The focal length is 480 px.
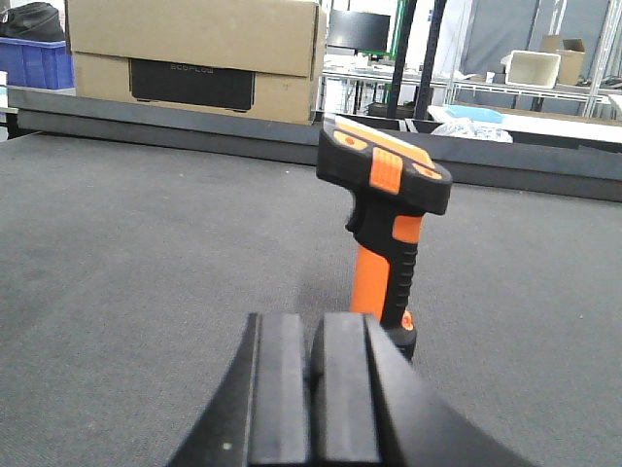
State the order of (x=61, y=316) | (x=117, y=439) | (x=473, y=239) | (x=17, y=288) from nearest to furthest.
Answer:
(x=117, y=439) → (x=61, y=316) → (x=17, y=288) → (x=473, y=239)

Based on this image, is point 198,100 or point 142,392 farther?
point 198,100

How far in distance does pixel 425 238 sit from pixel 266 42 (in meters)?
0.521

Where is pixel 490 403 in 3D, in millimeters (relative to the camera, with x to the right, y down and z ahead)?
(131, 134, 354)

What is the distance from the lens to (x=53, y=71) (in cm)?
166.1

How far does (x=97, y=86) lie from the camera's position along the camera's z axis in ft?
3.218

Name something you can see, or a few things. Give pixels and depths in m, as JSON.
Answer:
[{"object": "scanner gun", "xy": [384, 224], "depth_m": 0.349}]

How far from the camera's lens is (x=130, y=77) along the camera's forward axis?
97.0cm

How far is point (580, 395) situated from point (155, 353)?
327mm

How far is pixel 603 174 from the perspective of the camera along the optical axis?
2.917ft

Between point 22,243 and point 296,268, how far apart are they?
29.9cm

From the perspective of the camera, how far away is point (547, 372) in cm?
39.5

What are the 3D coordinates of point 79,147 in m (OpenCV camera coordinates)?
(-0.449, -0.141, 0.935)

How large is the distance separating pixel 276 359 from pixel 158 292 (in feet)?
1.268

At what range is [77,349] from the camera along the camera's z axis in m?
0.366

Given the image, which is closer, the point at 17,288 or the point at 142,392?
the point at 142,392

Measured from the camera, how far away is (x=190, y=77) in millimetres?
964

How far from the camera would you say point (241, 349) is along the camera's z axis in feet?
0.324
